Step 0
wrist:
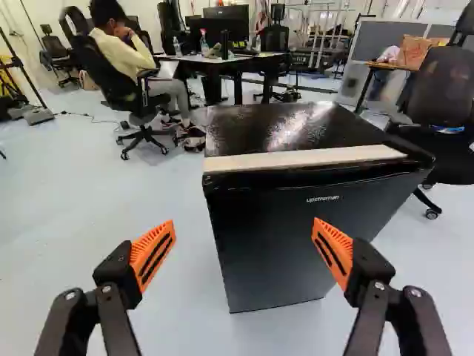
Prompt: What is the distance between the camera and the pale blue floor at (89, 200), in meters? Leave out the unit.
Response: 1.42

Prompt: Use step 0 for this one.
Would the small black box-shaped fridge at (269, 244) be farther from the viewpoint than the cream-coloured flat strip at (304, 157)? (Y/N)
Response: Y

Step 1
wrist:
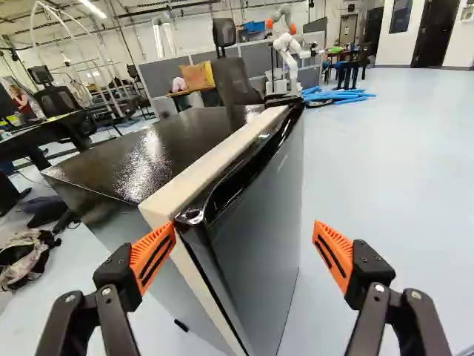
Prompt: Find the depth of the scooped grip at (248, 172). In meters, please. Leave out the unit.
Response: 0.24

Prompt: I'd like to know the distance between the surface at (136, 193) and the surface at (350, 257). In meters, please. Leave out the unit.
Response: 0.23

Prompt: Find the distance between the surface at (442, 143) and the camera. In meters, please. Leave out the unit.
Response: 1.70

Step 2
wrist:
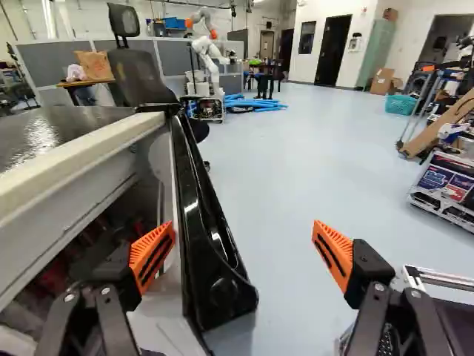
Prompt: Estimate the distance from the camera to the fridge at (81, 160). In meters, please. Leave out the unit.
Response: 0.24

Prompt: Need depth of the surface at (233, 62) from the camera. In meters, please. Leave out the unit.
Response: 2.79

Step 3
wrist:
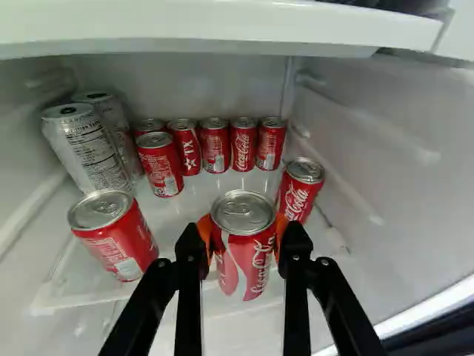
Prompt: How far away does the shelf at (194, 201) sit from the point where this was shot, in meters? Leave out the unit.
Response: 0.33

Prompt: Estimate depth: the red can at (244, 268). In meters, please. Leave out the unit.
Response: 0.13

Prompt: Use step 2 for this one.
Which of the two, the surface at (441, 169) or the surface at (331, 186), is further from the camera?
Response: surface at (331, 186)

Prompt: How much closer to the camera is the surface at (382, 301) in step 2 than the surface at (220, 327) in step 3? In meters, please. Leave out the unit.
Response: 0.10

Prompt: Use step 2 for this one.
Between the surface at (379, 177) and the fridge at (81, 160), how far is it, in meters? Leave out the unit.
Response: 2.08

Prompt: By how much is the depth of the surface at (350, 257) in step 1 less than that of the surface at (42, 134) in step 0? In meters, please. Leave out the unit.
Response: 2.36

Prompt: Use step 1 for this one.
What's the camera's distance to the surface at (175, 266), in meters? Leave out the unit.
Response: 0.26

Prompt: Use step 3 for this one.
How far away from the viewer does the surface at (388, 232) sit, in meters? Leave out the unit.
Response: 0.19

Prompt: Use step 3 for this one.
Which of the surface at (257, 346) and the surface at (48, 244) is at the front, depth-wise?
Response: surface at (257, 346)

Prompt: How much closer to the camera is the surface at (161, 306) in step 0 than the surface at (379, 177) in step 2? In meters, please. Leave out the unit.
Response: 0.82

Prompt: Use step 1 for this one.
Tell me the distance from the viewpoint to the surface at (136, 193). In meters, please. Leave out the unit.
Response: 0.21

